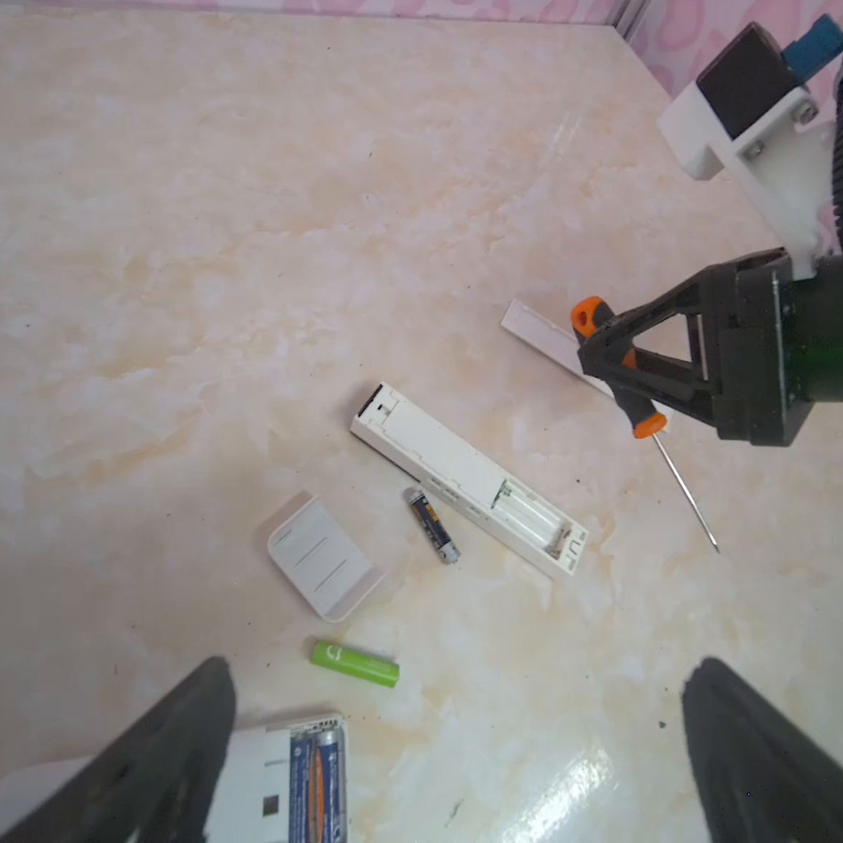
**Given that the orange-and-black screwdriver at (647, 420) won't move, must the lime green battery at (334, 658) go left or right to reach it?**
right

**Within the camera frame, is the lime green battery at (334, 658) situated up or down from the orange-and-black screwdriver at (647, 420)?**
down

